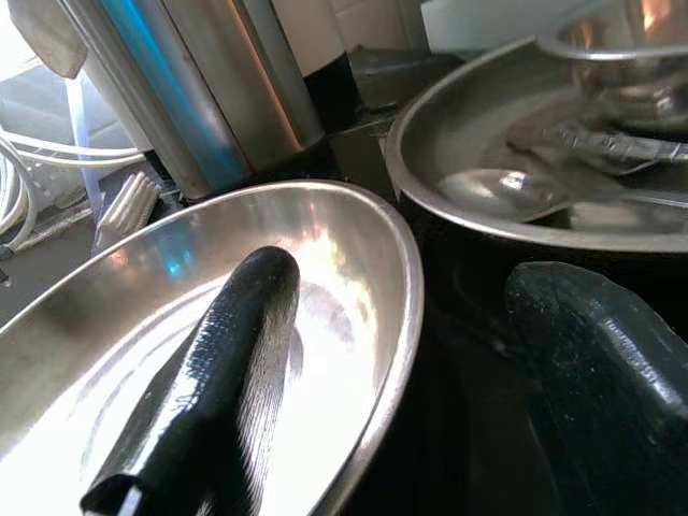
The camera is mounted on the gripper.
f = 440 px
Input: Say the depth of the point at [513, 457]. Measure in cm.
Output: Approximately 9.7 centimeters.
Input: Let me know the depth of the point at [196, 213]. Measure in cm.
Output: The point at [196, 213] sits about 20.9 centimeters away.
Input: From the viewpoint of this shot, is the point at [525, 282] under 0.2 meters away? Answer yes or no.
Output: Yes
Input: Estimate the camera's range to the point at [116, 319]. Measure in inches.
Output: Around 8.0 inches.
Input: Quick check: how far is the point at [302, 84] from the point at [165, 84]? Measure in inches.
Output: Approximately 3.4 inches.
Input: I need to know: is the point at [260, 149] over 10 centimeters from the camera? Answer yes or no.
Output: Yes
